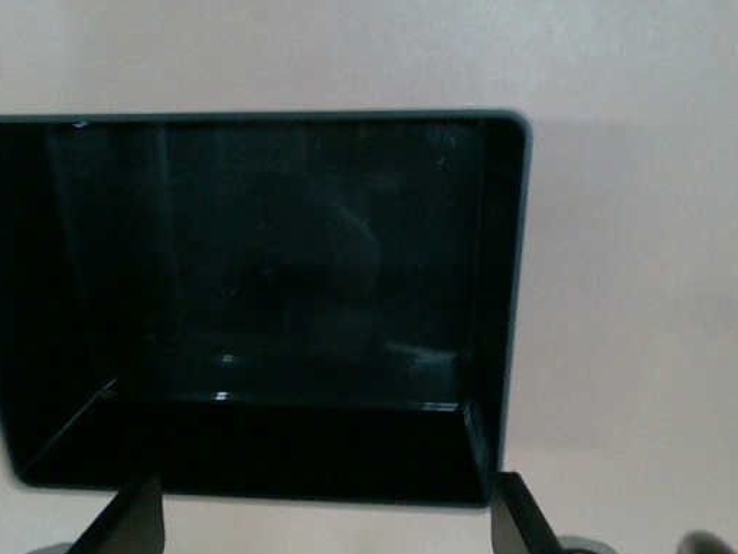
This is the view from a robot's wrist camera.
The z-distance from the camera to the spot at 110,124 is 390 mm.
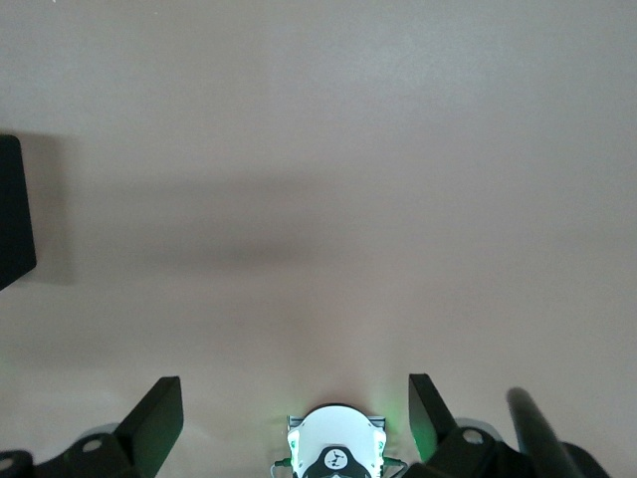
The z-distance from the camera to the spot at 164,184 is 615 mm.
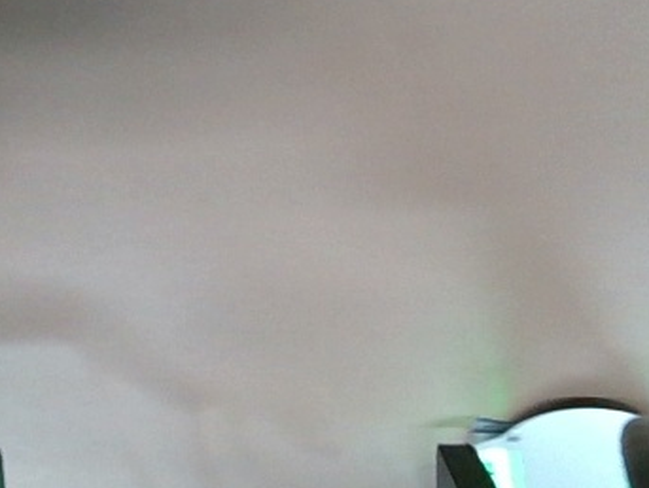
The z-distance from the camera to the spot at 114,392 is 706 mm.
